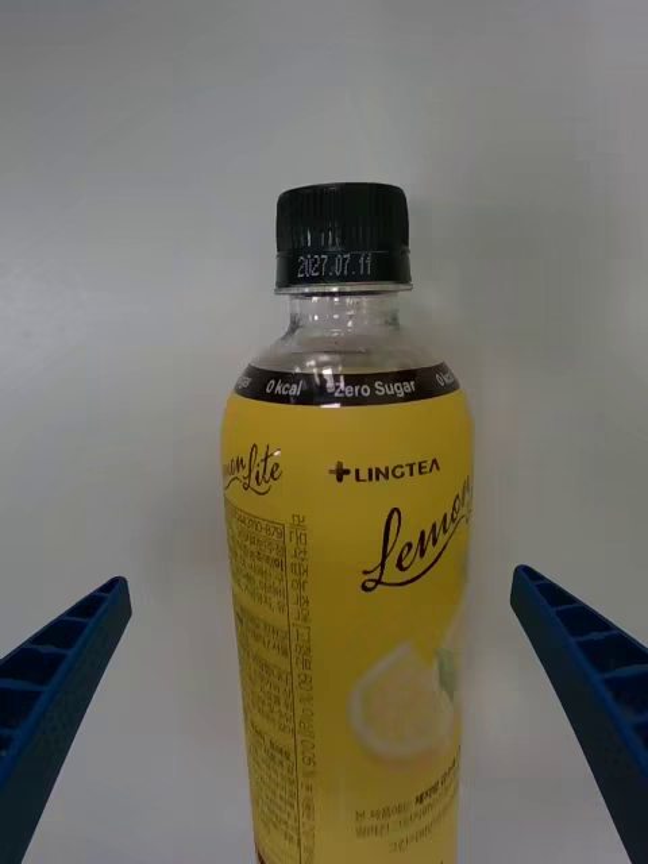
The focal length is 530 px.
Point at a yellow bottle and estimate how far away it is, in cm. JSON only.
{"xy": [350, 594], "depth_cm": 11.3}
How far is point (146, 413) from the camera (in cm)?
17.0
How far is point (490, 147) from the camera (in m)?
0.148
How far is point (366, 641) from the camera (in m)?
0.116
